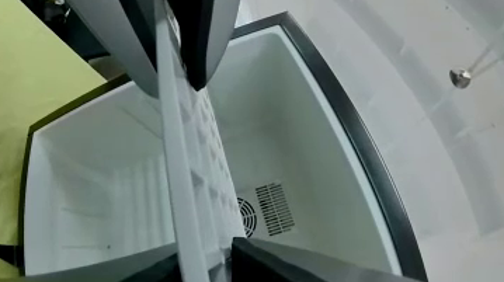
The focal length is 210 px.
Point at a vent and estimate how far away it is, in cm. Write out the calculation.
Pixel: (273, 201)
Edges: (267, 184), (283, 233)
Size in the image = sqrt((283 - 267)**2 + (233 - 184)**2) = 52 px
Actual size ~ 9.2 cm
Distance from the camera = focal length * actual size / size in the image = 210 * 9.2 / 52 = 37.2 cm
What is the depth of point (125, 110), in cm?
30.1
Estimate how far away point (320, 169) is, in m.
0.249
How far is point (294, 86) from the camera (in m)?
0.250
